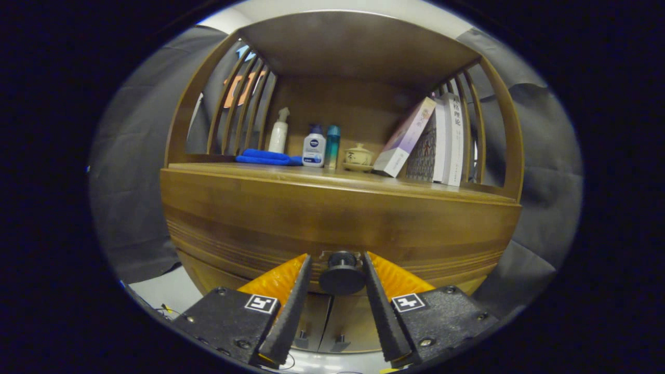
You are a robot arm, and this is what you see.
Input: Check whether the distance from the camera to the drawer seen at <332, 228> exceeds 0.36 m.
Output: No
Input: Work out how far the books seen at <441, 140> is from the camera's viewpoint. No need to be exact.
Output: 0.31 m
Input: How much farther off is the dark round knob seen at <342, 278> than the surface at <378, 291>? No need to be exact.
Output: 0.03 m
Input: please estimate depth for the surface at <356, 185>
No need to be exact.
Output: 0.14 m
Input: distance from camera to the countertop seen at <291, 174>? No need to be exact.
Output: 0.15 m
